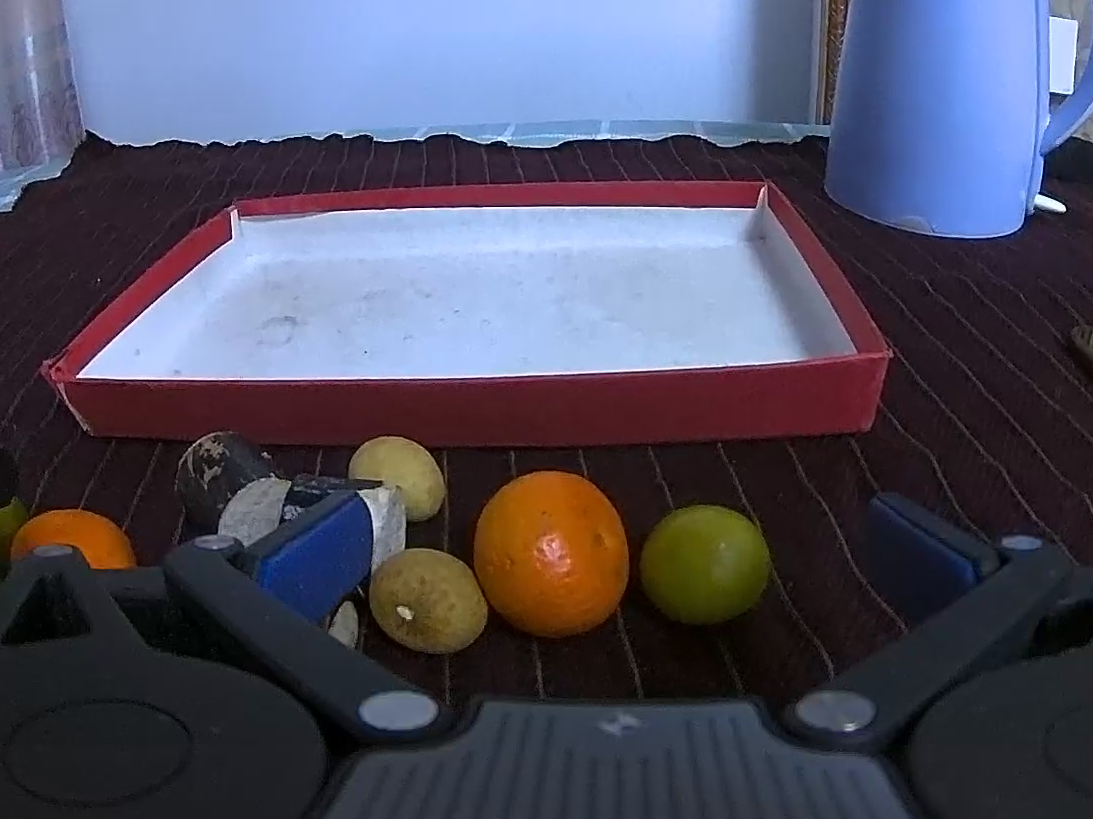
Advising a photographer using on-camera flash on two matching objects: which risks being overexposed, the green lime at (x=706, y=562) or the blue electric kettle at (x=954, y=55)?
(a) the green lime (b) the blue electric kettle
a
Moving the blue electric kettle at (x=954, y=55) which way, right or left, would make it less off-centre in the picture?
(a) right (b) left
b
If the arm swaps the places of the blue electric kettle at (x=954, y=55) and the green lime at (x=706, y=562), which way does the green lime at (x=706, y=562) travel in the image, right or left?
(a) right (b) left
a
